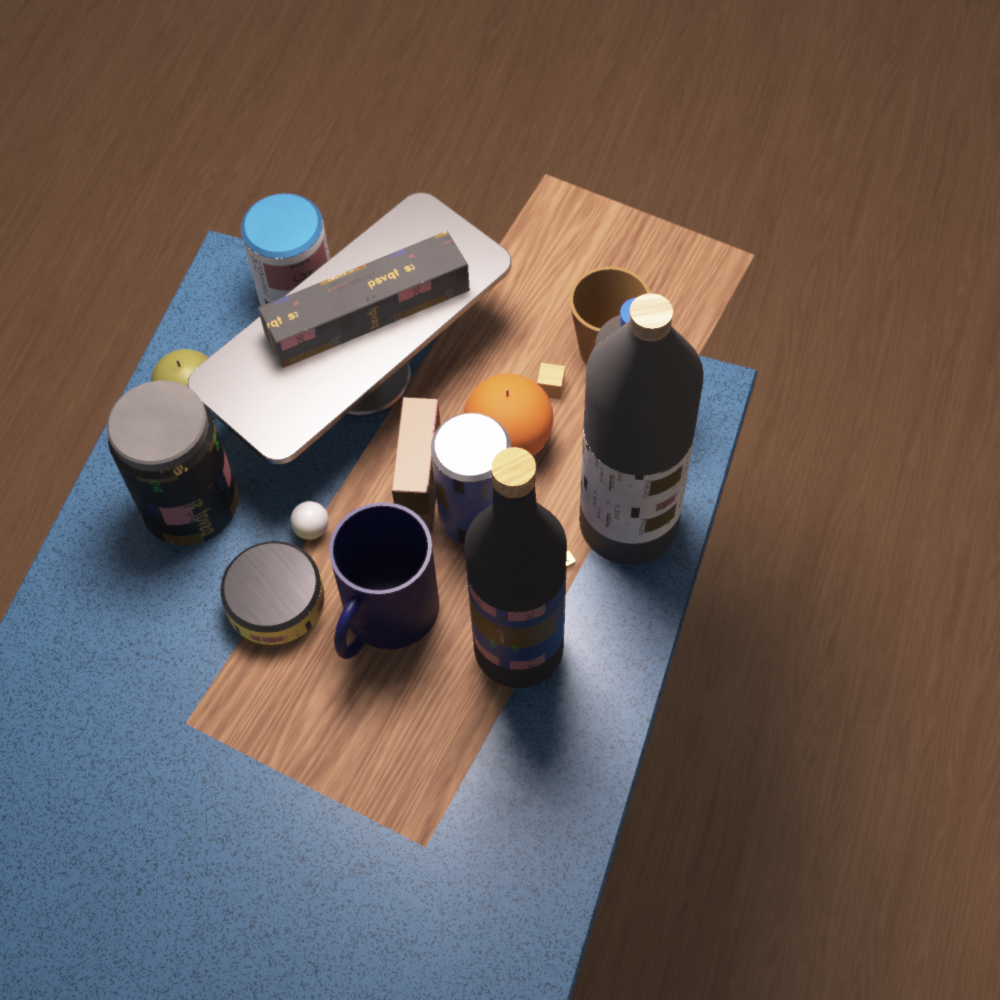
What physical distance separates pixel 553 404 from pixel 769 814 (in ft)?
2.936

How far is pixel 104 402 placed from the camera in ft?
7.943

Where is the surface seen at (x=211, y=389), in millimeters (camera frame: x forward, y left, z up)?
(1317, 248, 95)

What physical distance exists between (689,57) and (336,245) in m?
0.740

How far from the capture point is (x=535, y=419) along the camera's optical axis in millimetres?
1330

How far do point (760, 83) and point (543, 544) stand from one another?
1.842m

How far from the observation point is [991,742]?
83.31 inches

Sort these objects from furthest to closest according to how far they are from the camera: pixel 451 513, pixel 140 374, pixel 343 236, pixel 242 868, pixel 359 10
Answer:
pixel 359 10 → pixel 343 236 → pixel 140 374 → pixel 451 513 → pixel 242 868

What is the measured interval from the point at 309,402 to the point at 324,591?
0.163 metres

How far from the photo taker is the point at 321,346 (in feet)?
4.348

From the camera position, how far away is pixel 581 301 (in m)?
1.400

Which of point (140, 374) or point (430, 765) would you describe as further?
point (140, 374)

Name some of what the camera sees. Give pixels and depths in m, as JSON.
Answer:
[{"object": "can", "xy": [272, 593], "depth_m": 1.286}, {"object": "mug", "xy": [383, 563], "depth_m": 1.329}]

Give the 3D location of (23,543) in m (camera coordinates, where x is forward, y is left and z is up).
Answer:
(2.302, 0.715, -0.065)

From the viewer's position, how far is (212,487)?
129.1cm

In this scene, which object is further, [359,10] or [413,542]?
[359,10]

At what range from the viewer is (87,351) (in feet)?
8.101

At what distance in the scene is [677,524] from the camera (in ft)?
4.326
